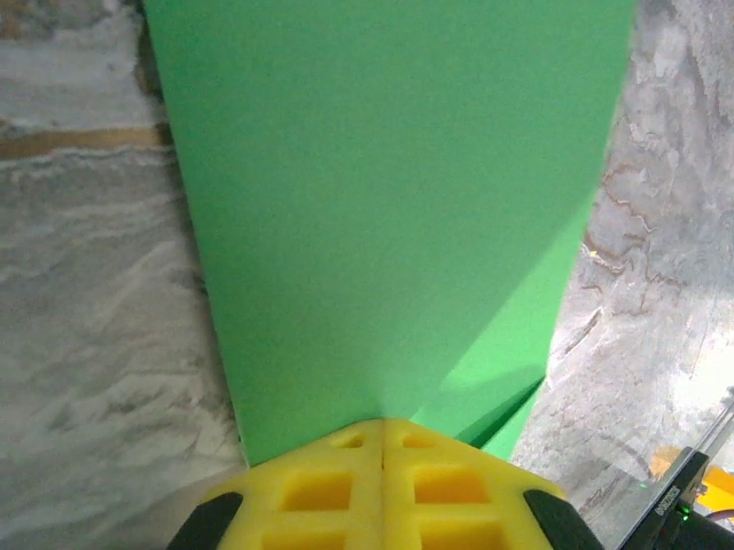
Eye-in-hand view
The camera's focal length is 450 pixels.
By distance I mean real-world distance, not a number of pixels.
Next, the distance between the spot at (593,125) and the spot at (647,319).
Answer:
12.4 centimeters
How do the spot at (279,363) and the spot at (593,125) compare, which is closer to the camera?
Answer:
the spot at (279,363)
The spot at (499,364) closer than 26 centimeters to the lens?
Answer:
yes
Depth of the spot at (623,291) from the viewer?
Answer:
17.0 centimeters
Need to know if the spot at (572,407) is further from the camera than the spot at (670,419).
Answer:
no
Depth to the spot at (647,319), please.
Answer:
20.1 centimeters
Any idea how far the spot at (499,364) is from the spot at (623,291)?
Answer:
8.6 centimeters
